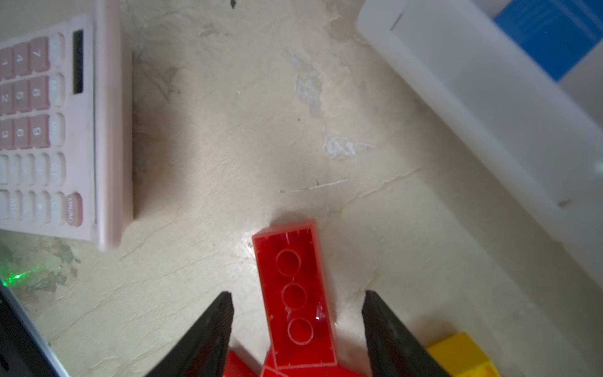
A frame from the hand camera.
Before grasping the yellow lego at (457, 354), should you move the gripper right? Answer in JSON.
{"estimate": true}
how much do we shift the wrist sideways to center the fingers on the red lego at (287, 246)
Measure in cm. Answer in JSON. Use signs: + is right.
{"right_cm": -0.4}
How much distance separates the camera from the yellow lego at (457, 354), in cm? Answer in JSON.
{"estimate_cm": 10.3}
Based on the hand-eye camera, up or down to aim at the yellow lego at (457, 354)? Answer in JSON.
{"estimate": "down"}
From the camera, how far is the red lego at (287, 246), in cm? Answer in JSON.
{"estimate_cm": 11.0}
